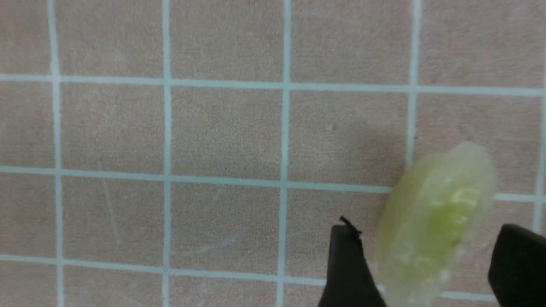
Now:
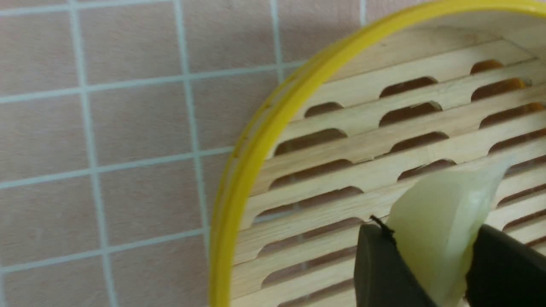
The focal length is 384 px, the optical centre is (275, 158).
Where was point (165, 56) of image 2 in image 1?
out of view
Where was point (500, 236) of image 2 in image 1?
on the gripper
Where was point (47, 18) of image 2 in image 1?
out of view
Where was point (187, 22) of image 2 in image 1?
out of view
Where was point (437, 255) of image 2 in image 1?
moved
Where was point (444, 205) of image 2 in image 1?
moved
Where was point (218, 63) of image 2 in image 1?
out of view
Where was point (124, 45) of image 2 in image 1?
out of view
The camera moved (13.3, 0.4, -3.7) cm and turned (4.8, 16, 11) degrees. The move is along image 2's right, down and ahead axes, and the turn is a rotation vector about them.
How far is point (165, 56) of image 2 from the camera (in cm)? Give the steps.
Same point in image 1: out of view, so can't triangulate
Depth ≈ 20.5 cm
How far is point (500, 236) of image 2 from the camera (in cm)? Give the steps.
Same point in image 1: it moves with the camera, so can't triangulate
Depth ≈ 10.6 cm
